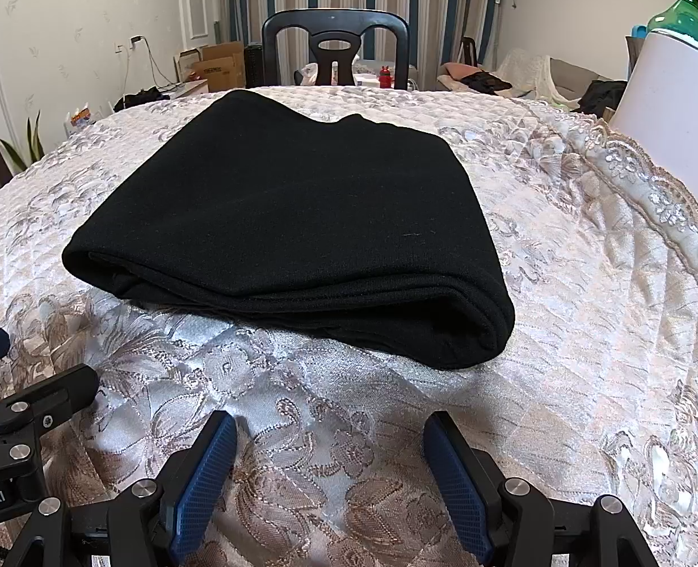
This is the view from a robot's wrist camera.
Operator: I wonder if the point at (546, 284) is further away from the camera than the point at (590, 157). Write 1 for yes and 0 for no.
Robot: 0
Operator: I wonder if the point at (172, 523) is further away from the camera than the point at (347, 475). Write 1 for yes and 0 for no.
Robot: 0
Operator: I wonder if the point at (522, 74) is further away from the camera than the point at (299, 269). Write 1 for yes and 0 for no.
Robot: 1
